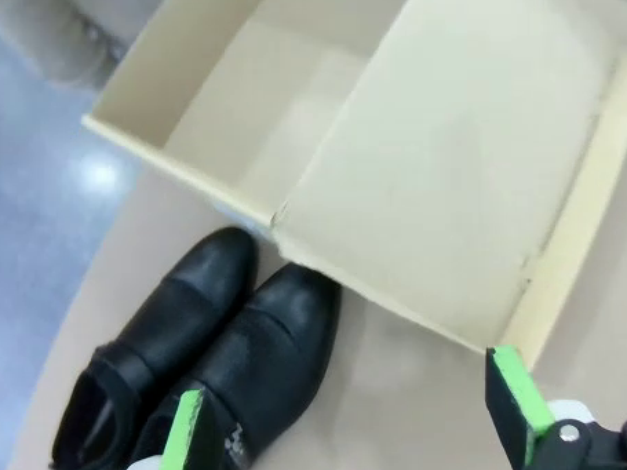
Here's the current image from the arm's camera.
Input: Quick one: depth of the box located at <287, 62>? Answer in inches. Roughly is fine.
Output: Approximately 20 in
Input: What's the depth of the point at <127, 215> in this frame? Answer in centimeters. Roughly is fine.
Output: Approximately 51 cm
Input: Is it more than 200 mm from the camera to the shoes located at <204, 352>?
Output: Yep
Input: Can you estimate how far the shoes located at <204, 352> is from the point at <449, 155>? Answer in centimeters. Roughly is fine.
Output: Approximately 26 cm
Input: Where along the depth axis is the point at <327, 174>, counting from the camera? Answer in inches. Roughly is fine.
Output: Approximately 13 in
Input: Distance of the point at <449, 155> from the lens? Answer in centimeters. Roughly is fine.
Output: Approximately 37 cm
